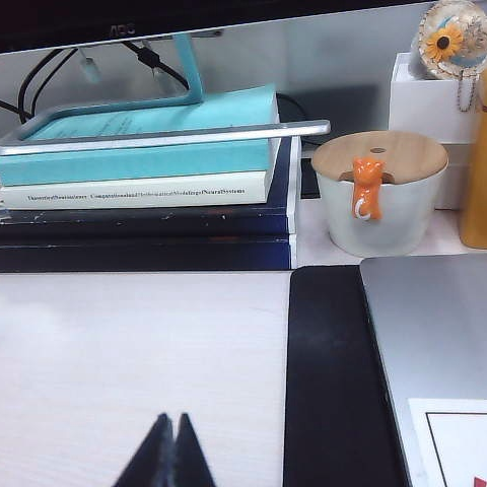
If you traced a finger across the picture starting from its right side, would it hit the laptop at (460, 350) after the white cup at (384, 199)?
no

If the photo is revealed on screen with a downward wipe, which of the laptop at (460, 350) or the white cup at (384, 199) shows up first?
the white cup

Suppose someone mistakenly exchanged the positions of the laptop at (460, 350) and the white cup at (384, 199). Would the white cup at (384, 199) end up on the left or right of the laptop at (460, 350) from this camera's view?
right

